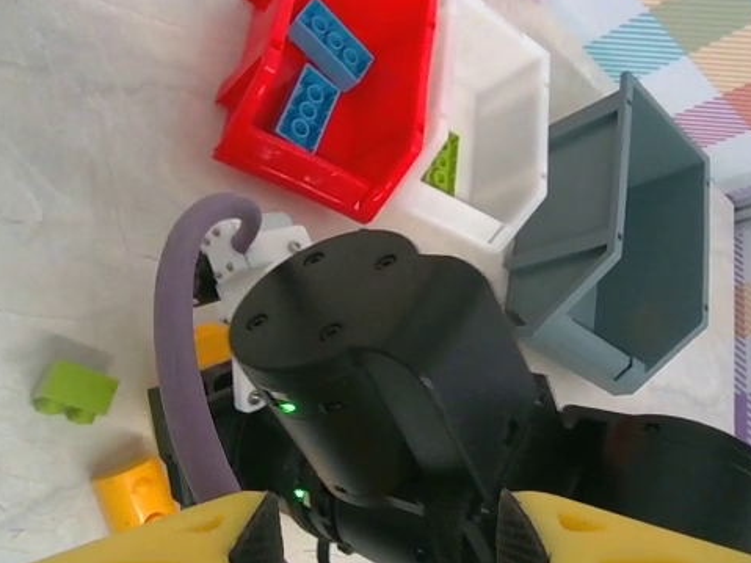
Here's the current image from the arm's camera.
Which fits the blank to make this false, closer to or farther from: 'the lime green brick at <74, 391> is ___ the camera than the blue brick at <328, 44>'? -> farther from
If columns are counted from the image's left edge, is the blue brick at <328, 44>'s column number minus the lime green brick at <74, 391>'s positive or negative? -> positive
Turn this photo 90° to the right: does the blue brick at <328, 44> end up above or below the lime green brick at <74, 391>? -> below
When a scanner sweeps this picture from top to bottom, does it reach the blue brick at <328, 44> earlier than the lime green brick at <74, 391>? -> yes
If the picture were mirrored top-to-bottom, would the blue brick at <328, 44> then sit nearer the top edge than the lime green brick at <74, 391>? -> no
